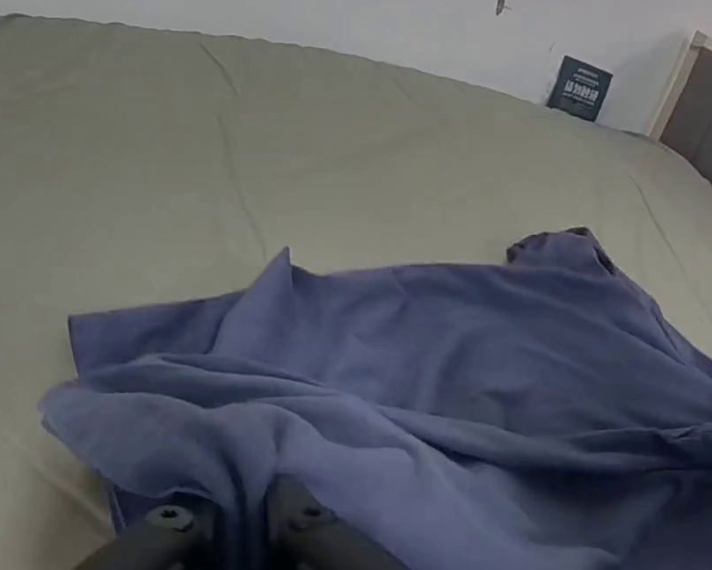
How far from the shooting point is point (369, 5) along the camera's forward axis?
0.984 metres

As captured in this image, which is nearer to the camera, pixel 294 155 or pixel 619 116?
pixel 294 155

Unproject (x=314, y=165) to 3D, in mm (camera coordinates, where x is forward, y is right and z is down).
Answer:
(527, -43, -128)

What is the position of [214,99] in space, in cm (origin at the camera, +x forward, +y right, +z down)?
(59.7, -17.7, -24.1)

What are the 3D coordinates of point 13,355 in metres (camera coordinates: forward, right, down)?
(0.256, -0.209, 0.047)

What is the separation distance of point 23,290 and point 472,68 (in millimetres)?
1113

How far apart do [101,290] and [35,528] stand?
175 millimetres

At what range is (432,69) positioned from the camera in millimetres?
1111

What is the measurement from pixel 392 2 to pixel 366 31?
8.8cm

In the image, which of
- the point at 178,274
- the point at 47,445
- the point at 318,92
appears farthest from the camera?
the point at 318,92

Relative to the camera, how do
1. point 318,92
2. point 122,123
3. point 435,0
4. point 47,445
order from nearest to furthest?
point 47,445 < point 122,123 < point 318,92 < point 435,0

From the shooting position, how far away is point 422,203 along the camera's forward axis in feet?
1.748

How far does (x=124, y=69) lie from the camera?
24.17 inches

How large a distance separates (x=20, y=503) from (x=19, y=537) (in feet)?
0.062

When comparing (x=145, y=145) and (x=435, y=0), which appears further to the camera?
(x=435, y=0)

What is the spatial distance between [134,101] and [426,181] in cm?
36.6

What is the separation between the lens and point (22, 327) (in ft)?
0.895

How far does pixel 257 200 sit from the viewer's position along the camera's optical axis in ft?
1.475

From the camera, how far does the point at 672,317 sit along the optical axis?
535mm

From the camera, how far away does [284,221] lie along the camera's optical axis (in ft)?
1.434

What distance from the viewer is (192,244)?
380 millimetres

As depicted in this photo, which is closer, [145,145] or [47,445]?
[47,445]

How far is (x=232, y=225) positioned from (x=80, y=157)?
0.177 metres
